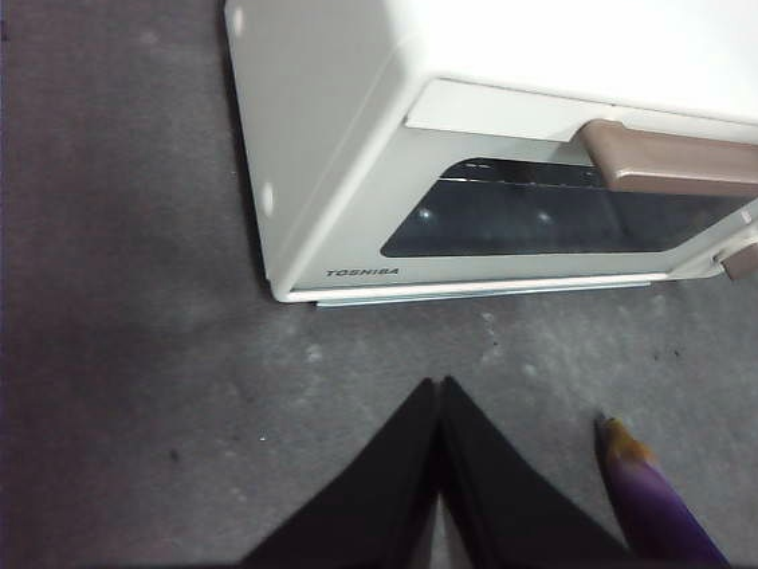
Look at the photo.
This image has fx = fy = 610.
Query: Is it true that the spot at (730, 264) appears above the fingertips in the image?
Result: Yes
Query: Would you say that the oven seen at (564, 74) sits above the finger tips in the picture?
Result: Yes
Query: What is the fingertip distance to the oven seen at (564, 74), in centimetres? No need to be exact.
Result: Roughly 13 cm
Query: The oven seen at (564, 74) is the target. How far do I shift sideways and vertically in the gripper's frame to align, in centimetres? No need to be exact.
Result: 4 cm right and 5 cm up
